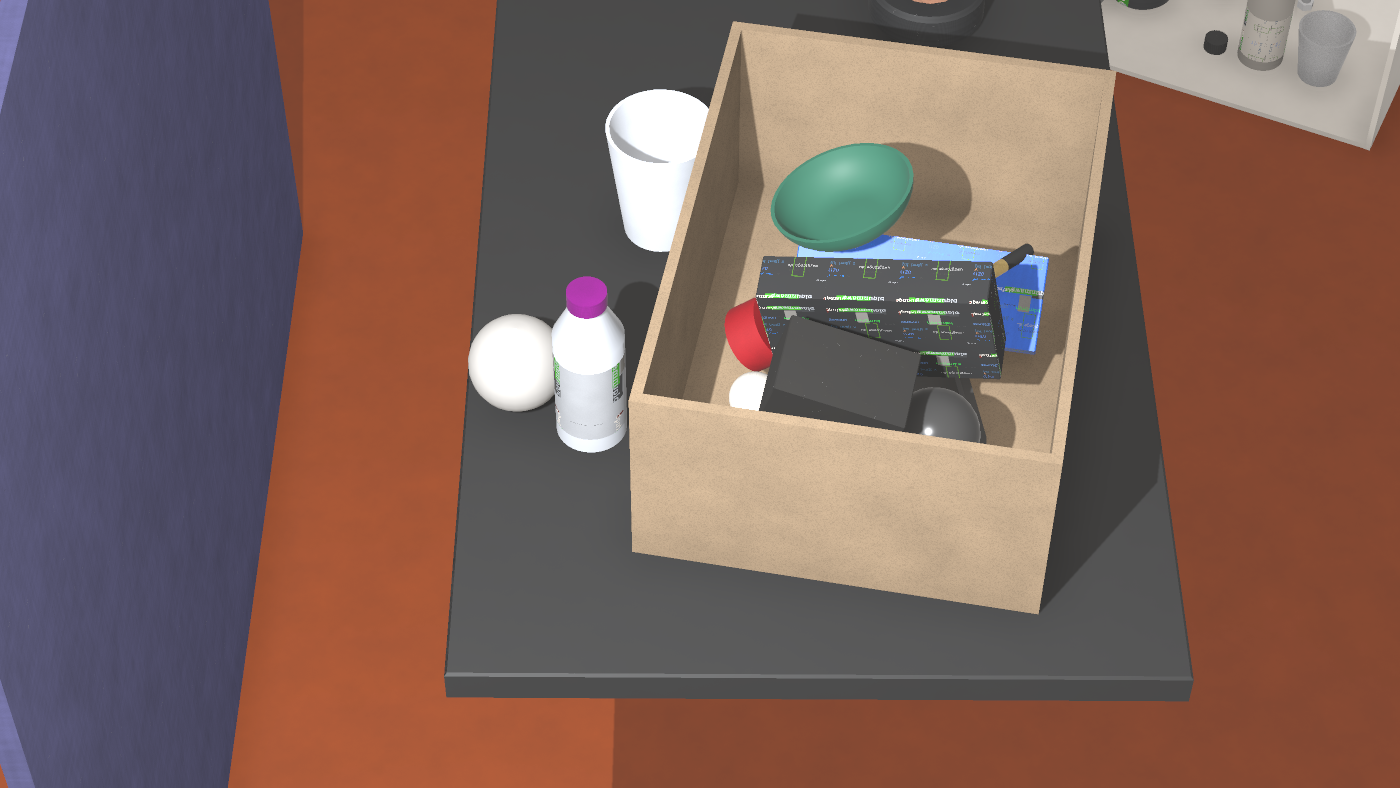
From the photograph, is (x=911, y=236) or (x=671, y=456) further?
(x=911, y=236)

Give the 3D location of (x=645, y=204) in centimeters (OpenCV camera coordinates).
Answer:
(-4.3, -15.0, 219.9)

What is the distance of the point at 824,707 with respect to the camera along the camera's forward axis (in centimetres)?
298.5

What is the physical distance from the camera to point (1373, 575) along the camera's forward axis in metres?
3.104

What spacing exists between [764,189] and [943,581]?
1.429 ft

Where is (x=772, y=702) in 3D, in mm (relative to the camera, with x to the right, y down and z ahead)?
(78, 332, 2989)

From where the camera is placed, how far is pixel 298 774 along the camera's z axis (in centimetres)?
292.7

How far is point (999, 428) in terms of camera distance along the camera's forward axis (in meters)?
2.121

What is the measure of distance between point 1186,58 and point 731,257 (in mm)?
1578

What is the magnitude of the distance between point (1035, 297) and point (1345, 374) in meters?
1.309

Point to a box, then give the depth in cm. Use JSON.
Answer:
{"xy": [839, 377], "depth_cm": 196.3}

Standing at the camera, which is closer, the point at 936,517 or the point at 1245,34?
the point at 936,517

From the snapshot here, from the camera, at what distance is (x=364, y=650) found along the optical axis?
303.2cm

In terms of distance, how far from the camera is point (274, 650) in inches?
119.35

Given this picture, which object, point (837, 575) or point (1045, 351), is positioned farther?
point (1045, 351)

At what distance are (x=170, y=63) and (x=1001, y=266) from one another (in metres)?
0.897

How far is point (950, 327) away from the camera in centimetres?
199.8

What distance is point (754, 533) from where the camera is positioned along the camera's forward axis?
2.002 meters
